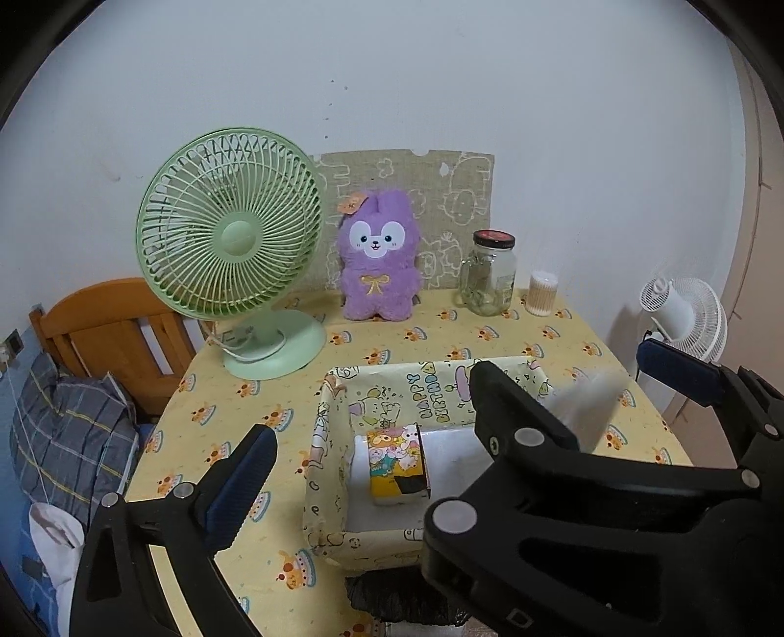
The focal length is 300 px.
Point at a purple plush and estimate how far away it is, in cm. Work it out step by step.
Location: (379, 237)
Edges: (341, 256), (415, 255)
Span in pixels = sqrt((415 - 341)^2 + (256 - 255)^2) = 74 px
Physical span ≈ 12.4 cm
Depth = focal length * physical span / span in pixels = 300 * 12.4 / 74 = 50.3 cm
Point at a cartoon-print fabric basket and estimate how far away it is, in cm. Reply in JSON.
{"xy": [428, 394], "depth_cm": 27.7}
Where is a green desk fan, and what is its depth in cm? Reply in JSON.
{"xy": [230, 222], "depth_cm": 24.0}
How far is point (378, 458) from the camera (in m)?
0.256
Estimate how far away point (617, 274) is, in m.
0.615
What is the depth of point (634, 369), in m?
0.608
